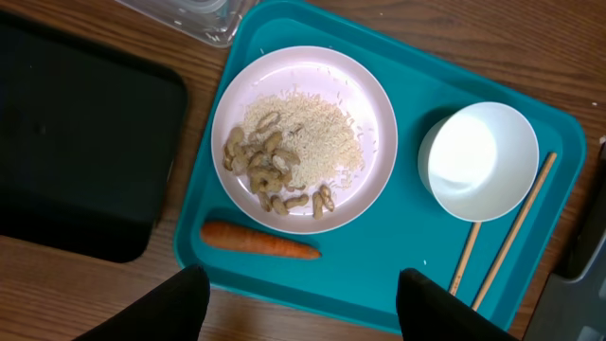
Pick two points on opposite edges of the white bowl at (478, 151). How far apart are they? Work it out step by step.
Actual span ≈ 11.6 cm
Edges: (454, 114), (508, 212)
Span in the image = sqrt((508 - 454)^2 + (212 - 114)^2) = 112 px
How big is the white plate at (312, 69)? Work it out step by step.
Actual span ≈ 18.7 cm
Edges: (304, 46), (304, 233)
Span in the image = 233 - 46 = 187 px
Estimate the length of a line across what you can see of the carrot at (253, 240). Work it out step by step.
Actual span ≈ 12.4 cm
Edges: (200, 231), (318, 251)
Span in the image = sqrt((318 - 200)^2 + (251 - 231)^2) = 120 px
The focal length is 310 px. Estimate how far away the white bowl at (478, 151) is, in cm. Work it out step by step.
Depth = focal length * actual span / span in the image = 310 * 11.6 / 112 = 32.1 cm
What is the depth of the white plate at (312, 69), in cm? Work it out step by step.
Depth = focal length * actual span / span in the image = 310 * 18.7 / 187 = 31.0 cm
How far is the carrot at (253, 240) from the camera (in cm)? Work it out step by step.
Depth = focal length * actual span / span in the image = 310 * 12.4 / 120 = 32.0 cm
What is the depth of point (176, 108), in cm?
30.4
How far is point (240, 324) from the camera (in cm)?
35.2
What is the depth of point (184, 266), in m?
0.32
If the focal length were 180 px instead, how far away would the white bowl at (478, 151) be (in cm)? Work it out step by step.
Depth = focal length * actual span / span in the image = 180 * 11.6 / 112 = 18.6 cm
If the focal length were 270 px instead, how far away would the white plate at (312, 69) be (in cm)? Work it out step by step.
Depth = focal length * actual span / span in the image = 270 * 18.7 / 187 = 27.0 cm
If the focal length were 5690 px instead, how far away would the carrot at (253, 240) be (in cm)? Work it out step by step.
Depth = focal length * actual span / span in the image = 5690 * 12.4 / 120 = 588.0 cm
